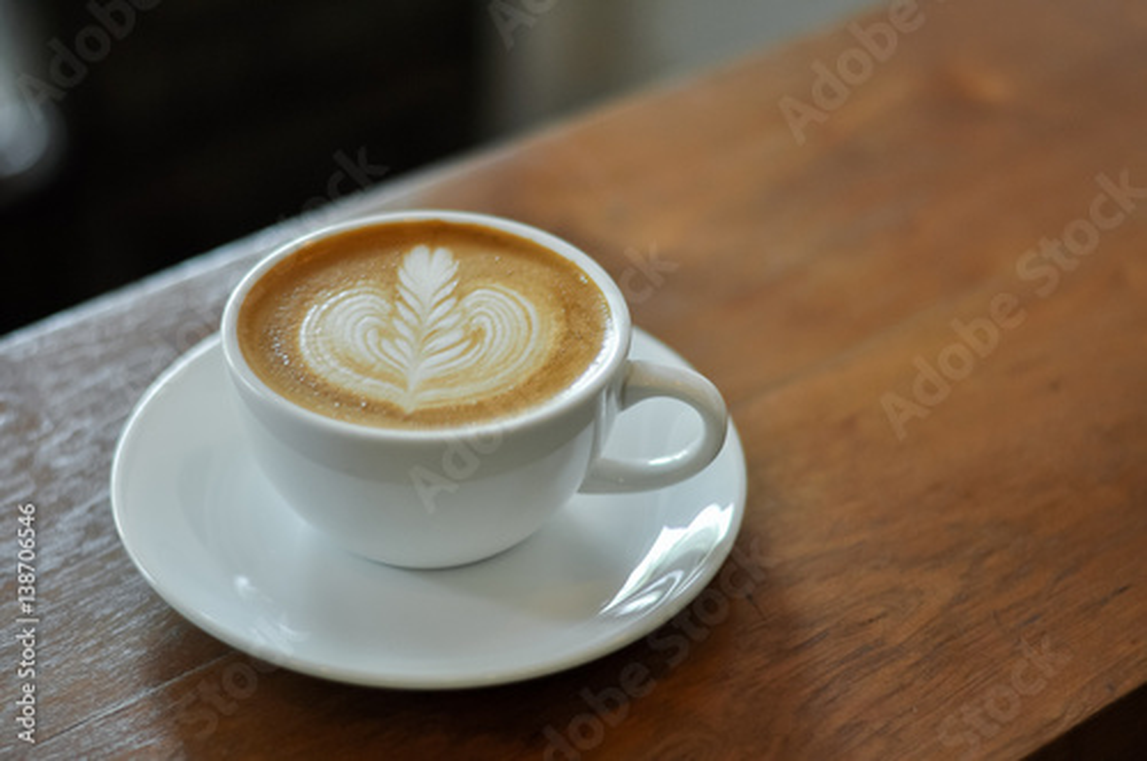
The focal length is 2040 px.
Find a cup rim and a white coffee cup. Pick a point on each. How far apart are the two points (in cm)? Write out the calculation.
Cup rim: at (459, 429), depth ~ 47.2 cm
White coffee cup: at (466, 459), depth ~ 47.3 cm
Offset across the image ~ 0.7 cm
Depth offset = 47.3 - 47.2 = 0.1 cm
Straight-line distance = sqrt(offset across the image**2 + depth offset**2) = sqrt(0.7**2 + 0.1**2) = 0.7 cm
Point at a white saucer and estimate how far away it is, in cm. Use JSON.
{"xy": [388, 606], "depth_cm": 49.2}
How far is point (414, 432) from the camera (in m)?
0.471
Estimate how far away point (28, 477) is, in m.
0.542
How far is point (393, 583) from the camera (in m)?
0.500
